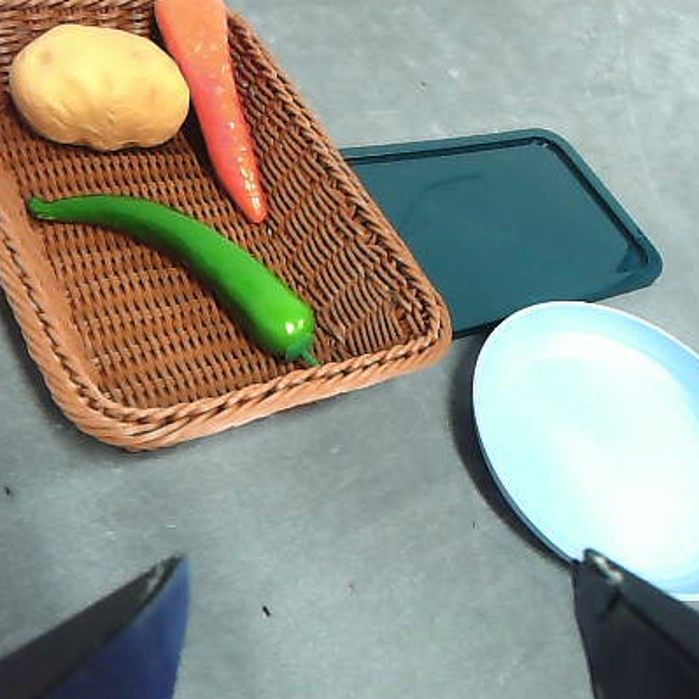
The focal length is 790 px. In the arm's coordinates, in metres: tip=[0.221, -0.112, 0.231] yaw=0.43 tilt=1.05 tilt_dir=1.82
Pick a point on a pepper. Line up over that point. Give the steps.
Pepper: pixel (221, 263)
Where the gripper would land: below the image
Error right in the image: about -0.036 m
Error up in the image: about 0.255 m
Image right, in the arm's axes = (cos(yaw), sin(yaw)) = (cos(0.43), sin(0.43)) = (0.909, 0.417)
Image up, in the arm's axes = (-sin(yaw), cos(yaw)) = (-0.417, 0.909)
Move = error right * image right + error up * image up = -0.036 * (0.909, 0.417) + 0.255 * (-0.417, 0.909) = (-0.139, 0.217) m
New position = tip + move = (0.221, -0.112) + (-0.139, 0.217) = (0.082, 0.105) m
Distance to move = sqrt((-0.139)^2 + 0.217^2) = 0.258 m
Already lined up (within 0.02 m)? 0.258 >= 0.02, so no
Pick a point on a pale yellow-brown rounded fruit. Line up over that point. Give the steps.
Pale yellow-brown rounded fruit: pixel (100, 86)
Where the gripper would land: below the image
Error right in the image: about -0.112 m
Error up in the image: about 0.334 m
Image right, in the arm's axes = (cos(yaw), sin(yaw)) = (cos(0.43), sin(0.43)) = (0.909, 0.417)
Image up, in the arm's axes = (-sin(yaw), cos(yaw)) = (-0.417, 0.909)
Move = error right * image right + error up * image up = -0.112 * (0.909, 0.417) + 0.334 * (-0.417, 0.909) = (-0.241, 0.257) m
New position = tip + move = (0.221, -0.112) + (-0.241, 0.257) = (-0.020, 0.145) m
Distance to move = sqrt((-0.241)^2 + 0.257^2) = 0.352 m
Already lined up (within 0.02 m)? 0.352 >= 0.02, so no
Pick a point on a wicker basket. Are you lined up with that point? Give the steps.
Wicker basket: pixel (93, 388)
Where the gripper would land: below the image
Error right in the image: about -0.074 m
Error up in the image: about 0.141 m
Image right, in the arm's axes = (cos(yaw), sin(yaw)) = (cos(0.43), sin(0.43)) = (0.909, 0.417)
Image up, in the arm's axes = (-sin(yaw), cos(yaw)) = (-0.417, 0.909)
Move = error right * image right + error up * image up = -0.074 * (0.909, 0.417) + 0.141 * (-0.417, 0.909) = (-0.126, 0.097) m
New position = tip + move = (0.221, -0.112) + (-0.126, 0.097) = (0.095, -0.015) m
Distance to move = sqrt((-0.126)^2 + 0.097^2) = 0.159 m
Lined up (within 0.02 m)? 0.159 >= 0.02, so no
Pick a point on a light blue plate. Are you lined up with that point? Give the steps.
Light blue plate: pixel (626, 449)
Where the gripper would land: below the image
Error right in the image: about 0.219 m
Error up in the image: about 0.221 m
Image right, in the arm's axes = (cos(yaw), sin(yaw)) = (cos(0.43), sin(0.43)) = (0.909, 0.417)
Image up, in the arm's axes = (-sin(yaw), cos(yaw)) = (-0.417, 0.909)
Move = error right * image right + error up * image up = 0.219 * (0.909, 0.417) + 0.221 * (-0.417, 0.909) = (0.107, 0.292) m
New position = tip + move = (0.221, -0.112) + (0.107, 0.292) = (0.328, 0.180) m
Distance to move = sqrt(0.107^2 + 0.292^2) = 0.311 m
Lined up (within 0.02 m)? 0.311 >= 0.02, so no
